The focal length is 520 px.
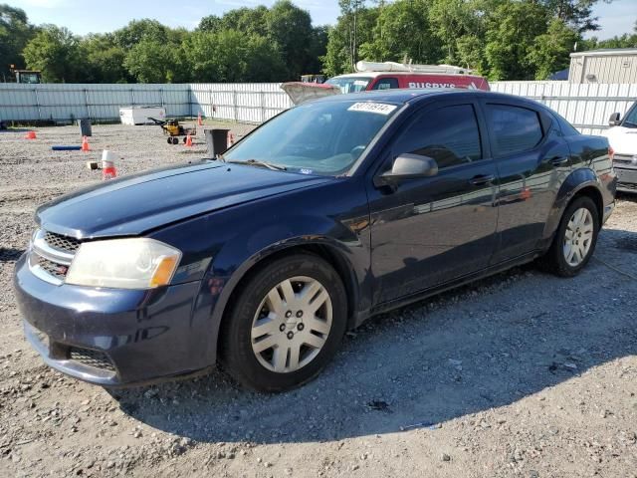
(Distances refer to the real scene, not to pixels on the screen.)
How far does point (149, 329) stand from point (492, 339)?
2.43 metres

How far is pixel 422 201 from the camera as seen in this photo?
11.5 ft

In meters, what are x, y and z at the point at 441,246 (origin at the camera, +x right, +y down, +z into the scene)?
(0.87, 0.05, 3.67)

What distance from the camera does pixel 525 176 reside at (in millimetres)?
4227

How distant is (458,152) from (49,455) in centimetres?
317

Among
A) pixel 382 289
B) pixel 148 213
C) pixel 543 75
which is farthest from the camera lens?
pixel 543 75

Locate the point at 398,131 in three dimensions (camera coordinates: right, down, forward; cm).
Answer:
(54, -72, 349)

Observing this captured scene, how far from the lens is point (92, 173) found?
38.3 feet

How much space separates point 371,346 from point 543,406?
1.16m

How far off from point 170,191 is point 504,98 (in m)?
2.88

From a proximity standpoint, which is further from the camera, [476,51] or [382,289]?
[476,51]

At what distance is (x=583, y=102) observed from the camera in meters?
15.2

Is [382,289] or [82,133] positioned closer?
[382,289]

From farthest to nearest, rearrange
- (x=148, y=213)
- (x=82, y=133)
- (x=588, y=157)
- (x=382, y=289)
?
(x=82, y=133)
(x=588, y=157)
(x=382, y=289)
(x=148, y=213)

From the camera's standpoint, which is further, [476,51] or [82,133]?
[476,51]

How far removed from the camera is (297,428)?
2.77m

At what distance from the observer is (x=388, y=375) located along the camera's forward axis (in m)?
3.28

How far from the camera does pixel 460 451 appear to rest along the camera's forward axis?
2.59 metres

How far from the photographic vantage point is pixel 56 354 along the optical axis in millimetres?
2695

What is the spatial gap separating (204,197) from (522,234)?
2689mm

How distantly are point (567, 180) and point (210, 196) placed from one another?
3286 millimetres

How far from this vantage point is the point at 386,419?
2840 mm

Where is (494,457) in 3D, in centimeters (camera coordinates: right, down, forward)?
(86, 107, 254)
